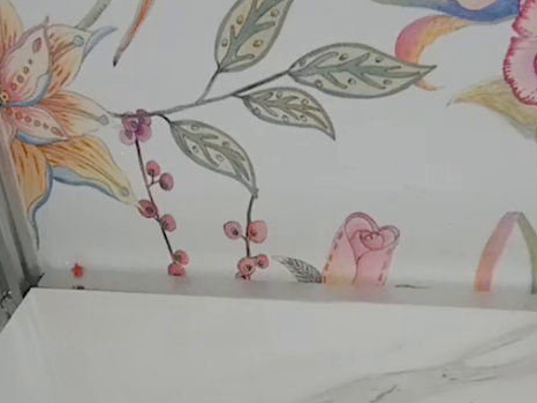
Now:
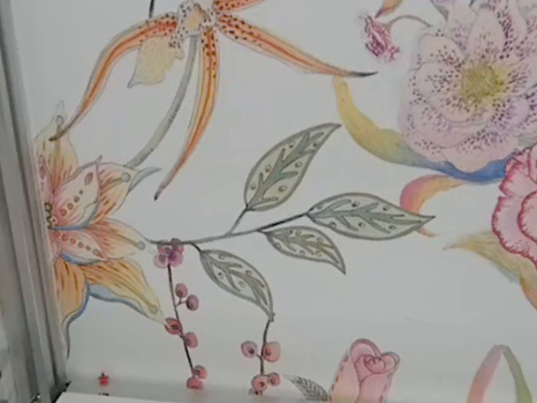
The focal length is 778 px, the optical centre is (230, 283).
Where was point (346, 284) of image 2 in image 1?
[337, 151]
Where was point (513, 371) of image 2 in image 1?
[528, 239]
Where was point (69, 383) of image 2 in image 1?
[41, 277]
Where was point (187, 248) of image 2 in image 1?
[155, 120]
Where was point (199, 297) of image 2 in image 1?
[174, 175]
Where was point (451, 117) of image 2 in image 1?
out of view
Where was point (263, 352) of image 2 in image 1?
[248, 233]
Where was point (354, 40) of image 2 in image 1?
out of view
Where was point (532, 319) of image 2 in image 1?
out of view
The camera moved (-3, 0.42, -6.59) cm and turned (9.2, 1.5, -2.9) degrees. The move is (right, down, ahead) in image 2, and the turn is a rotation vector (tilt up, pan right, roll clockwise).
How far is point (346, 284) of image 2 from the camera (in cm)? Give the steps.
Same point in image 1: (337, 151)
Lens distortion: small, but non-square pixels can throw off triangulation
Estimated depth ≈ 60.5 cm
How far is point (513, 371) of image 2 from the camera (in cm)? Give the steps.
Same point in image 1: (528, 239)
Lens distortion: small, but non-square pixels can throw off triangulation
Estimated depth ≈ 60.0 cm
